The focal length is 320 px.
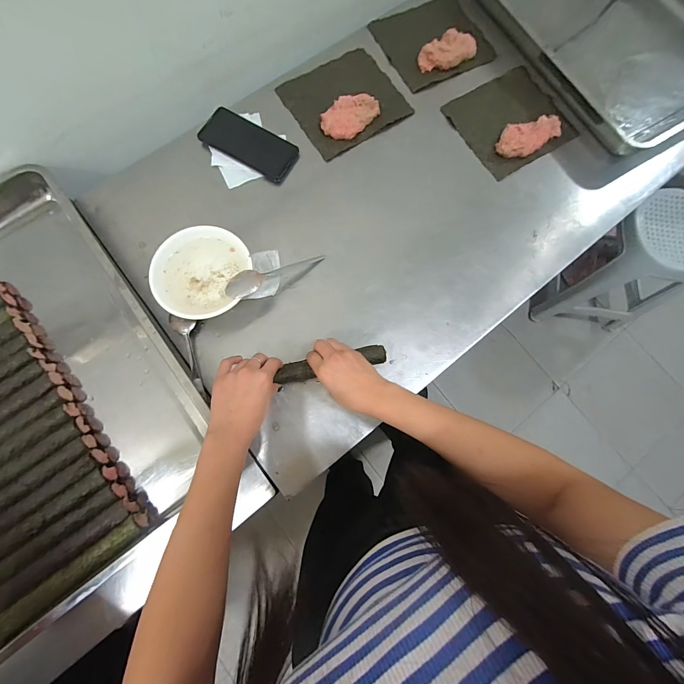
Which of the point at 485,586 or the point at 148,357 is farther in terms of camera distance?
the point at 148,357

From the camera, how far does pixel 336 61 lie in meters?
0.609

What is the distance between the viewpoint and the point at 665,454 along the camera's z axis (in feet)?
4.038

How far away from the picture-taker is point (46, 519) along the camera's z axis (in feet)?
1.352

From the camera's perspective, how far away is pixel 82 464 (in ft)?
1.416

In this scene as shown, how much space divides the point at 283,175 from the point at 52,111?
377 millimetres

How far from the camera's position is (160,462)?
0.469 meters

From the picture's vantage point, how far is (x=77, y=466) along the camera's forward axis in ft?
1.420

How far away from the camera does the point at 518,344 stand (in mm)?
1309

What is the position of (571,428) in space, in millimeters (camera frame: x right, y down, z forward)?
(880, 332, 1227)

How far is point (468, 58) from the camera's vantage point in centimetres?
60.6

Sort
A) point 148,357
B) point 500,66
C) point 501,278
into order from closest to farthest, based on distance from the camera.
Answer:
point 148,357 < point 501,278 < point 500,66

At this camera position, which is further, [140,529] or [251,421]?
[140,529]

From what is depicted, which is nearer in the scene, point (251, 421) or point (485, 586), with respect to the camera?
point (485, 586)

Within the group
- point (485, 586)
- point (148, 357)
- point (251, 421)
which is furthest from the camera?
point (148, 357)

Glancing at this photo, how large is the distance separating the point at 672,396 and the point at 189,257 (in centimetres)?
177.2

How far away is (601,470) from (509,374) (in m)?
0.443

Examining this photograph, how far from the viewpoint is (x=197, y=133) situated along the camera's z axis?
1.831ft

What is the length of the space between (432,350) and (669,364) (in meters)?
1.392

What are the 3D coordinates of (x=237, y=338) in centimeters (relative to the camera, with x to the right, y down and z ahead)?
(-16.2, -0.6, 49.9)

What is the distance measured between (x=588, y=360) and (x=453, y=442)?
4.213ft

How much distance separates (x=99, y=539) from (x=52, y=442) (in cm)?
14.4

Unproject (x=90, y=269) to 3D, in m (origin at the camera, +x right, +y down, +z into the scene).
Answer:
(-0.434, -0.125, 0.553)
